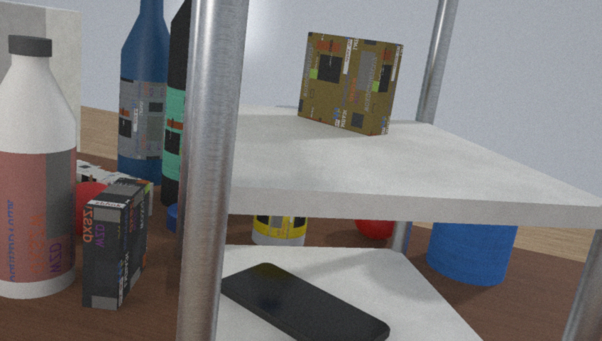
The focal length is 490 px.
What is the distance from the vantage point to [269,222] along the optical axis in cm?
55.3

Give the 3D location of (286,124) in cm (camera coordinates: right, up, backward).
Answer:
(-1.2, 3.8, -40.7)

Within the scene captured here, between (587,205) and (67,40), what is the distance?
194.9cm

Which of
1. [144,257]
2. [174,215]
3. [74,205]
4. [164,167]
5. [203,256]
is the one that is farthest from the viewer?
[164,167]

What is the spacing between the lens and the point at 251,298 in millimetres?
413

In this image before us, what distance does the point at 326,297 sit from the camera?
43.0 cm

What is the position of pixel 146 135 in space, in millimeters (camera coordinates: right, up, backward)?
(-216, 49, -686)

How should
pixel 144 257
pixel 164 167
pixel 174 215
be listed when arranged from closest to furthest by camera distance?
pixel 144 257 < pixel 174 215 < pixel 164 167

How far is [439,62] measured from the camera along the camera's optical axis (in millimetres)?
508

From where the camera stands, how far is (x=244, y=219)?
636mm

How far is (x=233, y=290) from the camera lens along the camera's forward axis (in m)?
0.42

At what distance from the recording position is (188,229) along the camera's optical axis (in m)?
0.23

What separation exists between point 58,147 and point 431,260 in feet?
1.35

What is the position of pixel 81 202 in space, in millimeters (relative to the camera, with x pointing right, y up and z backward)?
(-225, -32, -503)

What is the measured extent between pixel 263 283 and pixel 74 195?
0.18 metres

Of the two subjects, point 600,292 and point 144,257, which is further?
point 144,257

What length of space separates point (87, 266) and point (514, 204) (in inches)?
12.66

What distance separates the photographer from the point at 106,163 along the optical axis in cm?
78.9

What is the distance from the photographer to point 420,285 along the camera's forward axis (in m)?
0.49

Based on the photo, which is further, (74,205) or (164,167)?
(164,167)

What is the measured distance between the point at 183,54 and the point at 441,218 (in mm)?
420

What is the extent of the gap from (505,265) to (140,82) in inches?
20.27

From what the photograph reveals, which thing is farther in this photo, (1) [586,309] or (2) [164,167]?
(2) [164,167]
